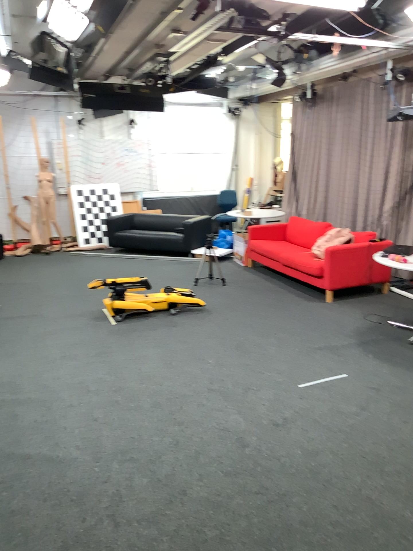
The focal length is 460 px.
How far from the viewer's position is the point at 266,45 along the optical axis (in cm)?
482

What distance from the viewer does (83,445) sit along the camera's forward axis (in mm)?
2670

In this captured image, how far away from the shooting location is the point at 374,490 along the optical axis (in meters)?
2.29

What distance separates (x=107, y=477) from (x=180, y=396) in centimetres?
92

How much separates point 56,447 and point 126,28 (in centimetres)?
382

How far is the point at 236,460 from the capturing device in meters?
2.52

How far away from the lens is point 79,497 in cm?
226

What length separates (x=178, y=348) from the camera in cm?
404

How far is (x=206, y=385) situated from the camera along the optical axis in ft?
11.1

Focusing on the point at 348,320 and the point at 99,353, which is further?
the point at 348,320

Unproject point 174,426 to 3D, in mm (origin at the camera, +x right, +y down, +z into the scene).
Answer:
(-196, 978, 2854)

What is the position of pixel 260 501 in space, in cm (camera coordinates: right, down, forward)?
(27, 113, 222)

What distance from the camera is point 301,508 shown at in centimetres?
218

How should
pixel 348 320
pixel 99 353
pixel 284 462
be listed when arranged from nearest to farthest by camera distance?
1. pixel 284 462
2. pixel 99 353
3. pixel 348 320

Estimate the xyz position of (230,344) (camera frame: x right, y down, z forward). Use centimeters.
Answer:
(22, 68, 412)

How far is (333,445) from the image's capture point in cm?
265

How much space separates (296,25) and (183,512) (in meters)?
3.93

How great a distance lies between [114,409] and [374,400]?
5.81 feet

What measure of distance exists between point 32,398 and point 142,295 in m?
1.92

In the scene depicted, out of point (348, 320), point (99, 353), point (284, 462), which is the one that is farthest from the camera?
point (348, 320)

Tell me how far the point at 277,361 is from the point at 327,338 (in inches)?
28.8

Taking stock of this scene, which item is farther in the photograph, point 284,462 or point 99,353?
point 99,353
